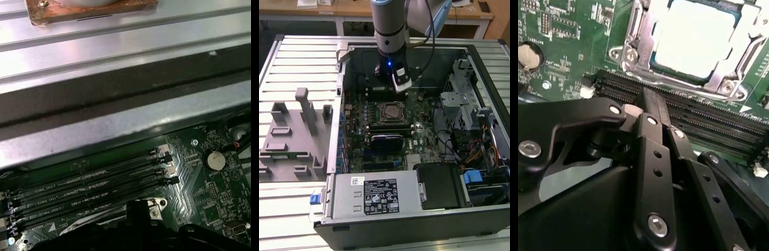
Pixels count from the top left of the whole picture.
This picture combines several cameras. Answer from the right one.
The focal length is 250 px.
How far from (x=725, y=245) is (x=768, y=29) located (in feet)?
0.427

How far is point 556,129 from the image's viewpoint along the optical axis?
0.273 ft

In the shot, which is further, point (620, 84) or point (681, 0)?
point (620, 84)

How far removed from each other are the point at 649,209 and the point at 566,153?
4.6 cm

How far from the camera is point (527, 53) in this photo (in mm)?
185

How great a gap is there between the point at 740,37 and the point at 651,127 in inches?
3.37

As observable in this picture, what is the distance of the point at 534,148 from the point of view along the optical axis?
71mm

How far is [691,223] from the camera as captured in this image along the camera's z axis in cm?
8.0

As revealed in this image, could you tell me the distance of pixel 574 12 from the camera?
0.166 m

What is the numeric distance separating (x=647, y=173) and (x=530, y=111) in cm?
4.5

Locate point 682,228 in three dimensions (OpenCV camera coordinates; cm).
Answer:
(1.2, 3.1, 7.6)

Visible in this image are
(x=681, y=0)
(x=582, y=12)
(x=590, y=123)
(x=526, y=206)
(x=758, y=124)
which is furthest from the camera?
(x=758, y=124)

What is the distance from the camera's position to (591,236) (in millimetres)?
60

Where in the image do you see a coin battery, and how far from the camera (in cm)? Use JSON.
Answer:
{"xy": [527, 55], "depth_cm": 18.7}

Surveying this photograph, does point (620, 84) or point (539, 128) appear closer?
point (539, 128)

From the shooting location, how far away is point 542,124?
0.081 metres

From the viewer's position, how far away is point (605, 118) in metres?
0.103

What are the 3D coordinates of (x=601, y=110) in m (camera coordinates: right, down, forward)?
(-0.018, -0.006, 0.106)

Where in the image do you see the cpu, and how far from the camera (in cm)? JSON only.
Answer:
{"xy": [697, 30], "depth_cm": 15.1}

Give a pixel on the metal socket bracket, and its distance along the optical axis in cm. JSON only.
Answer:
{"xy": [631, 46], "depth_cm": 16.8}
